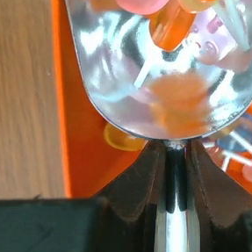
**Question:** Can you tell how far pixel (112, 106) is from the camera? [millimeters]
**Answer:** I'd estimate 114 mm.

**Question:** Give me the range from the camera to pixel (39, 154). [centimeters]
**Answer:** It's 24.7 cm away.

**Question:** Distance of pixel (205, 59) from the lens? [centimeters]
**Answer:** The depth is 10.9 cm.

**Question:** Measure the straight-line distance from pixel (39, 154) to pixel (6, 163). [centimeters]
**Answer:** The distance is about 3.1 cm.

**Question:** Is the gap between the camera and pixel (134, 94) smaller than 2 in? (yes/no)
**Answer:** no

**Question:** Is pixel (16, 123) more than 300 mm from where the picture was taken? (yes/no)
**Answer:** no

